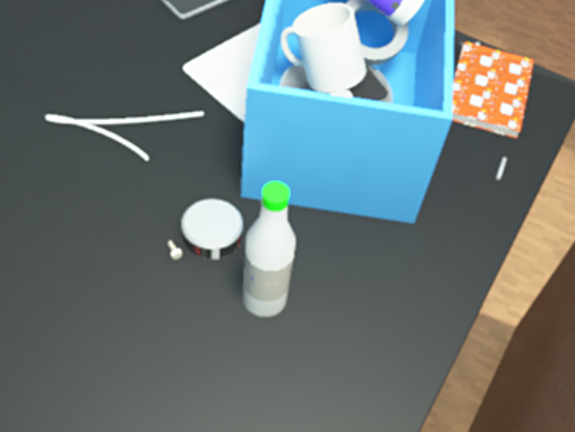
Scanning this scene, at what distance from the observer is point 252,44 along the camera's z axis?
1.346 m

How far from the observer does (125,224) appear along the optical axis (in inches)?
43.33

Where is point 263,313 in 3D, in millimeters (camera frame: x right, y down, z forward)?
(-32, 130, 1021)

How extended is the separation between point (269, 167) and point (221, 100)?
0.750ft

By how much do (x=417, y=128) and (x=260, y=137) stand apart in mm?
209

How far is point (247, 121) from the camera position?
1017 mm

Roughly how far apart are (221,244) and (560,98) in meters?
0.669

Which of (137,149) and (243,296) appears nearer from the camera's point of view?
(243,296)

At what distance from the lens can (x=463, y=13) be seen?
8.779 feet

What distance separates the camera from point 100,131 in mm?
1196

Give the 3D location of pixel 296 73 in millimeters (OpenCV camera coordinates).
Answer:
(14, -230, 1259)

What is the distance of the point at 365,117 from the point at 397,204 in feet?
0.585

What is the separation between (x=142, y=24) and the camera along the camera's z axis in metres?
1.357

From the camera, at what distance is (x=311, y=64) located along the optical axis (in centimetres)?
114.2

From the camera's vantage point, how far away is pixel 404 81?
131.7cm

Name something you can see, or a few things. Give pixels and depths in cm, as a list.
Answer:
- book (490, 89): 130.7 cm
- mug (327, 52): 111.6 cm
